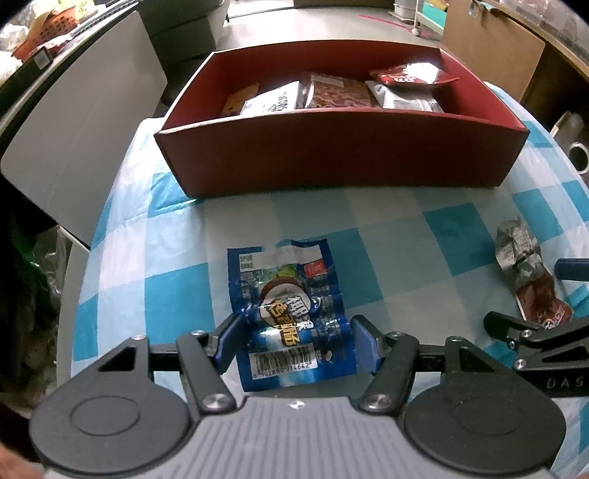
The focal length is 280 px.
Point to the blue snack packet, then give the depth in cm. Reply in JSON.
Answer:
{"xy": [291, 313], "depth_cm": 14.3}

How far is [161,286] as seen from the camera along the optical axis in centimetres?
18.3

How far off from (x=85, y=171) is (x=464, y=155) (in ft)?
1.58

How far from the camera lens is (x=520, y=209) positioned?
188mm

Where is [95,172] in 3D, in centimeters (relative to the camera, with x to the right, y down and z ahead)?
(-32.9, -14.0, 34.6)

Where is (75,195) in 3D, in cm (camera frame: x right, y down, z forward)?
(-32.3, -9.1, 29.7)

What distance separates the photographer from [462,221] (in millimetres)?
187

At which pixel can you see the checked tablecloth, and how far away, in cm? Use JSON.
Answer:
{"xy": [386, 221], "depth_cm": 19.1}

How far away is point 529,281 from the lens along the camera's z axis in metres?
0.14

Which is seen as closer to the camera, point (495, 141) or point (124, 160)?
point (495, 141)

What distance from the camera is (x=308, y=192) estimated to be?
207mm

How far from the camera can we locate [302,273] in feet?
0.52

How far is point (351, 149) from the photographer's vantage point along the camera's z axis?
0.560ft

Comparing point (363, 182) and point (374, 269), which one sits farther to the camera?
point (363, 182)

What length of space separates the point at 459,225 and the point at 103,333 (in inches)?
11.46

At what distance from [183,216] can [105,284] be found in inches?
3.56

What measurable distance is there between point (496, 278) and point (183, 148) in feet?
0.79

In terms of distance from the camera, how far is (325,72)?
10.38 inches

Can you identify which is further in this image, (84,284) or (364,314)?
(84,284)
